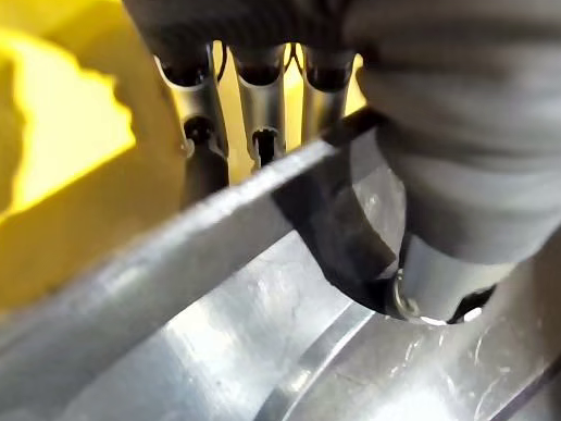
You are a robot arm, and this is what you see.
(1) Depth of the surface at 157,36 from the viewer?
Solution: 8.2 centimeters
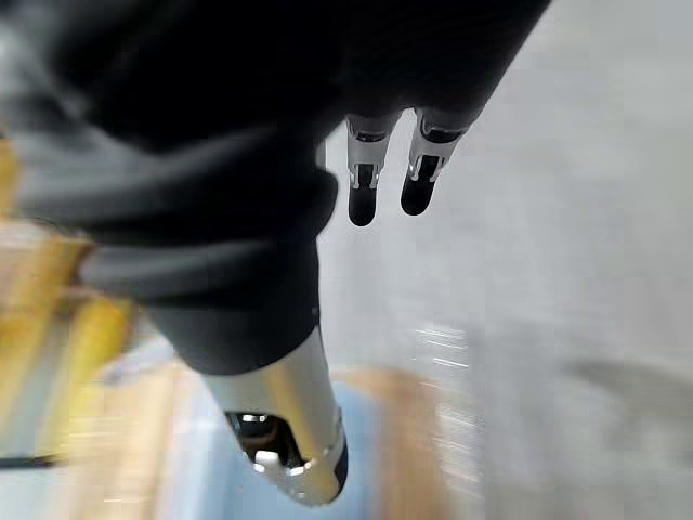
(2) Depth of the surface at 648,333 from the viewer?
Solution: 42.9 centimeters
